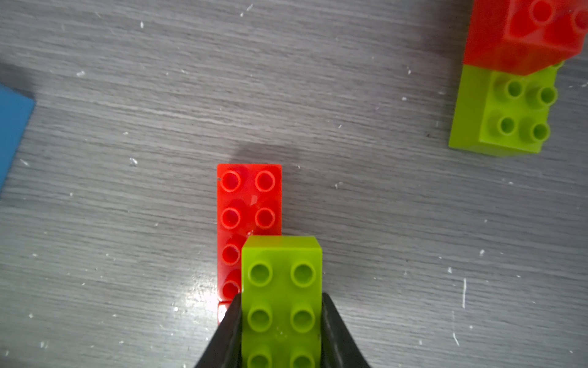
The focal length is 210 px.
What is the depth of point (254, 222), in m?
0.10
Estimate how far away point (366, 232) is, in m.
0.12
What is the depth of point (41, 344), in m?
0.12
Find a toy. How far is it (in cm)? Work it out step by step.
Location: (248, 184)
Endpoints: (217, 232), (280, 232)
Size in the image = 280 - 217 = 63 px
Real size ≈ 3.0 cm
Depth = focal length * real size / size in the image = 210 * 3.0 / 63 = 10.0 cm
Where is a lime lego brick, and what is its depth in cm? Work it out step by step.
Location: (282, 261)
Endpoints: (242, 301), (321, 301)
Size in the image = 321 - 242 = 79 px
Real size ≈ 2.9 cm
Depth = focal length * real size / size in the image = 210 * 2.9 / 79 = 7.7 cm
